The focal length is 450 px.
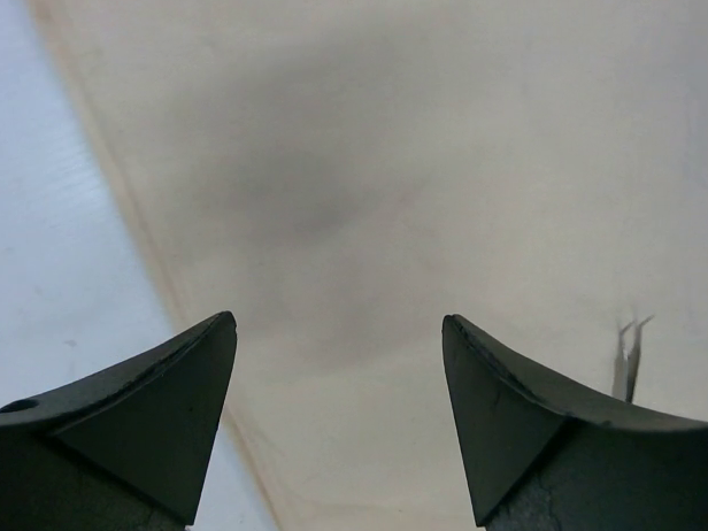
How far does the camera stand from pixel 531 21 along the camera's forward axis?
8.86 inches

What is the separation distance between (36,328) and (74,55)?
0.437ft

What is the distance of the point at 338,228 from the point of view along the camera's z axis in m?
0.238

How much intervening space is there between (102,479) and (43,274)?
0.188m

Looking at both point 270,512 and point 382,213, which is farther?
point 270,512

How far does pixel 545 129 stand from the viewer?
0.242m

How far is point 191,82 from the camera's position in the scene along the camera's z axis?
0.679 feet

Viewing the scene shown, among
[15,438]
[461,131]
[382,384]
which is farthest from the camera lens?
[382,384]

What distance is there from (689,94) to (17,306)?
1.228 ft

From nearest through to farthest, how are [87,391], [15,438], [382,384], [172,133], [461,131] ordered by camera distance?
[15,438] → [87,391] → [172,133] → [461,131] → [382,384]

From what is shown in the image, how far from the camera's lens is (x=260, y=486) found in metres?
0.278

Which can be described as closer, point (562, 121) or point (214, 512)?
point (562, 121)

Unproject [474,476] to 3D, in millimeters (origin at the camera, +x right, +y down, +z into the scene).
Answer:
(30, 52, 111)

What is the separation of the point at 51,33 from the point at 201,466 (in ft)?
0.628

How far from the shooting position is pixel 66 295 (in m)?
0.225

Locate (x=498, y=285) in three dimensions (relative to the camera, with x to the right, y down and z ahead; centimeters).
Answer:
(8.5, 1.2, 26.5)

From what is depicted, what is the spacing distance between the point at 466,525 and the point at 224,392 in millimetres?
259

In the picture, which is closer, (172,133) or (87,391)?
(87,391)

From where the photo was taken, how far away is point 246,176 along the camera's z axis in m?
0.223

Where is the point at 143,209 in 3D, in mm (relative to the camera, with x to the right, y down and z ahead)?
(-103, -27, 219)

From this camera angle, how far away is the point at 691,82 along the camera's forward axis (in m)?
0.249

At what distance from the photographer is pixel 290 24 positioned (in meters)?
0.207

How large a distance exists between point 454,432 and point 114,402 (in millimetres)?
253
